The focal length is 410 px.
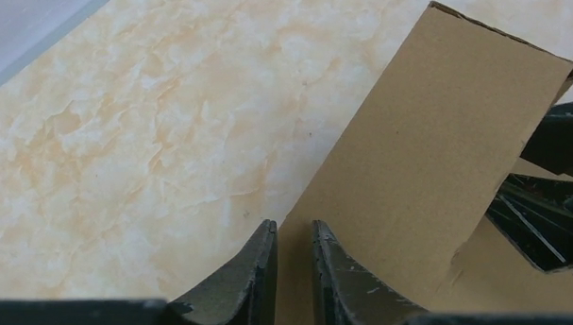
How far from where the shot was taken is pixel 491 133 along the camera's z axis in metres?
0.148

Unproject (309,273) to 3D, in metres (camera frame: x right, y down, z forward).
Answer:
(0.008, 0.040, 0.146)

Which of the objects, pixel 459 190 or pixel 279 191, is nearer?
pixel 459 190

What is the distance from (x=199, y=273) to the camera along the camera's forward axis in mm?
338

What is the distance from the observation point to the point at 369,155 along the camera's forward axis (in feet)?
0.508

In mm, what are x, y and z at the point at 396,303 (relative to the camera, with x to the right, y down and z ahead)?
(21, 27, 76)

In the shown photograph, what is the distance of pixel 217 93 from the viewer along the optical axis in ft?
1.230

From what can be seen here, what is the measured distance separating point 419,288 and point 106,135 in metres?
0.332

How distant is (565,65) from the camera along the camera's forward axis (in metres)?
0.149

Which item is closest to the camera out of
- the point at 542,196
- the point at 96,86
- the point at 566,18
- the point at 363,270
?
the point at 363,270

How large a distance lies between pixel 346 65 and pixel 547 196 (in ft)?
0.717

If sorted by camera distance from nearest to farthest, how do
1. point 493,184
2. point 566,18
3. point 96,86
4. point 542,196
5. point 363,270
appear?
1. point 363,270
2. point 493,184
3. point 542,196
4. point 566,18
5. point 96,86

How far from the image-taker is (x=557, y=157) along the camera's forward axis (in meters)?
0.217

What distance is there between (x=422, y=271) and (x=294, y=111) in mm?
239

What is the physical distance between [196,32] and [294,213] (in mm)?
293

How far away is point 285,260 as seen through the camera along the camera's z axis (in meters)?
0.149

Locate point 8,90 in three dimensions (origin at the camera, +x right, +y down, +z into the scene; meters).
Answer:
(-0.278, -0.072, 0.411)

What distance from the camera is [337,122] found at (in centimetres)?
35.1

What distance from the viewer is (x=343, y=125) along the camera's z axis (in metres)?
0.350

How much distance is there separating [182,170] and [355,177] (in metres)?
0.239

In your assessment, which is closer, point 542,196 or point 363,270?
point 363,270

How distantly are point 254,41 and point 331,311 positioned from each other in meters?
0.342

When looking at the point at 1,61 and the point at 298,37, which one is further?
the point at 1,61
